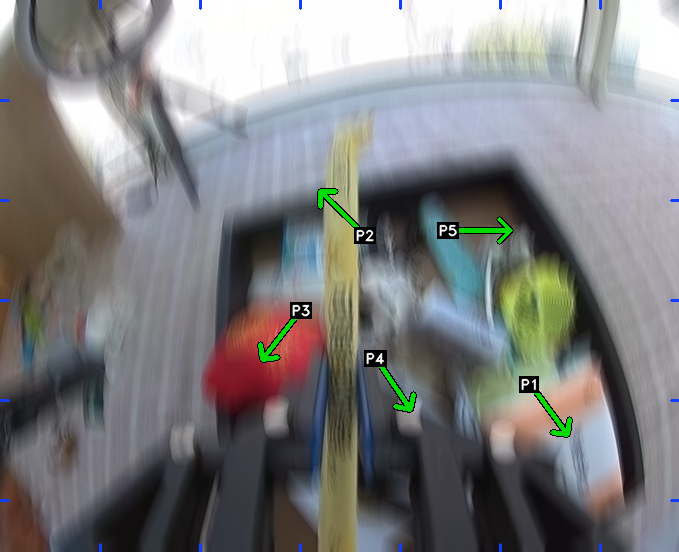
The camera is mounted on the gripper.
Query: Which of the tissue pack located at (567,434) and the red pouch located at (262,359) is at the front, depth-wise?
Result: The tissue pack.
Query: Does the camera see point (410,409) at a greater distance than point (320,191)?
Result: No.
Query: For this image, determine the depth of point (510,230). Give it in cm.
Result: 28.2 centimetres.
